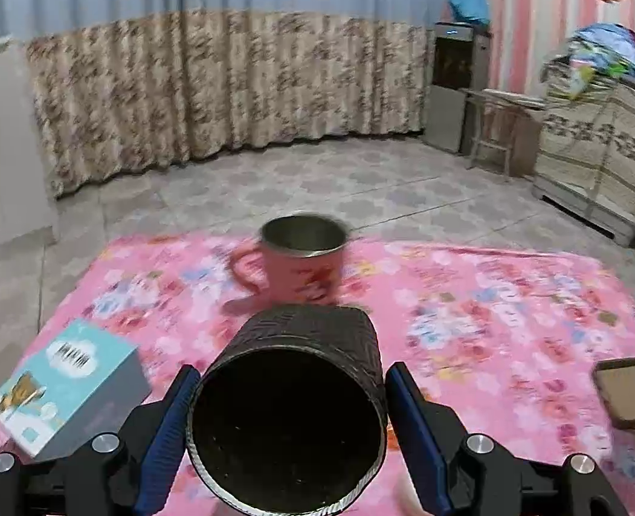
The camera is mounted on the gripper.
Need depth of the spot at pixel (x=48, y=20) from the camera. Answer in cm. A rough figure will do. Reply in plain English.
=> The camera sees the spot at pixel (x=48, y=20) at a depth of 125 centimeters.
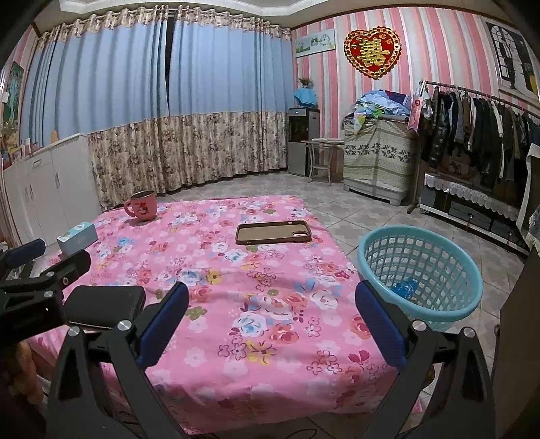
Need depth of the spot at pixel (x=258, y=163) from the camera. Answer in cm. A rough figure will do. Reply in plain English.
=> The camera sees the spot at pixel (x=258, y=163) at a depth of 300 centimeters.
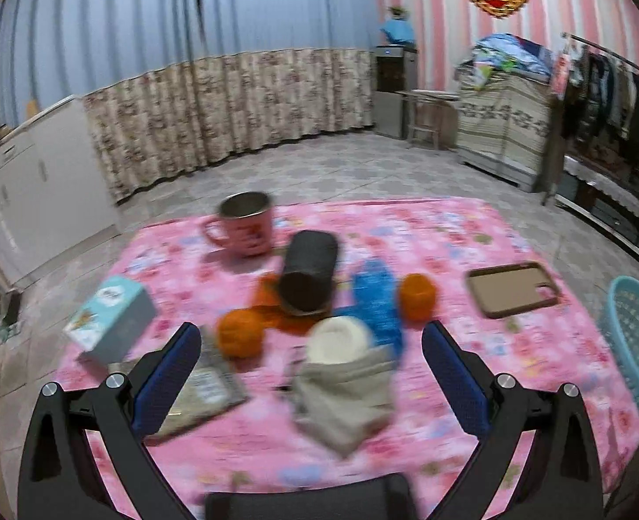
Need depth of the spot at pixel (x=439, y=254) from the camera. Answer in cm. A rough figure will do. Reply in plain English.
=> The camera sees the spot at pixel (x=439, y=254) at a depth of 35 centimeters.
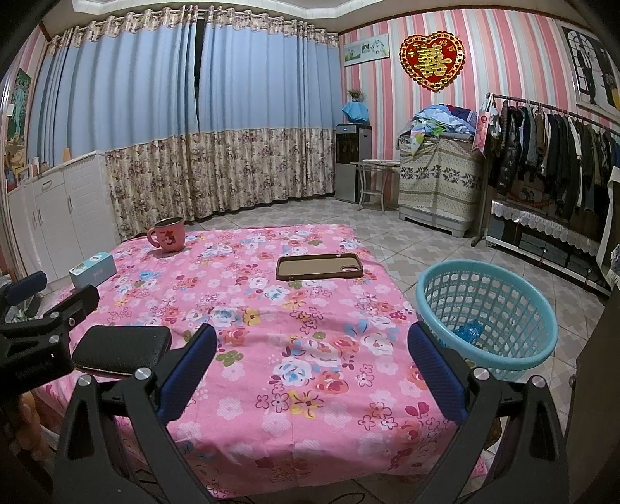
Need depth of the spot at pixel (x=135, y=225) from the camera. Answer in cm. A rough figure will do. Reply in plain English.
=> The camera sees the spot at pixel (x=135, y=225) at a depth of 193 centimeters.
